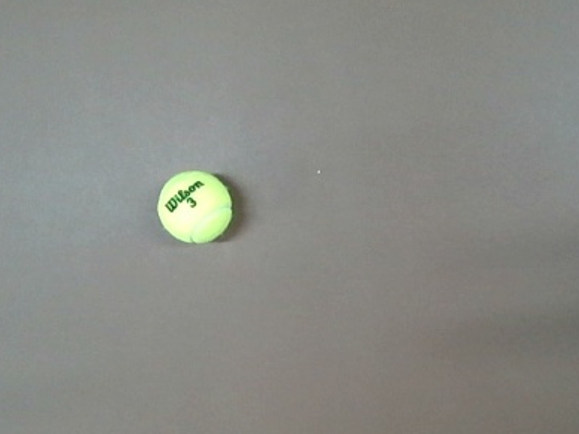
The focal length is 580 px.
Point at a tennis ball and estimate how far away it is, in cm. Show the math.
Location: (193, 199)
Edges: (157, 207), (231, 207)
Span in pixels = 231 - 157 = 74 px
Real span ≈ 6.7 cm
Distance = focal length · real span / span in pixels = 580 · 6.7 / 74 = 52.5 cm
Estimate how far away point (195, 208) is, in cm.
53.2
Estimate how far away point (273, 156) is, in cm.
57.9
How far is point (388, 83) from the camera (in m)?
0.564
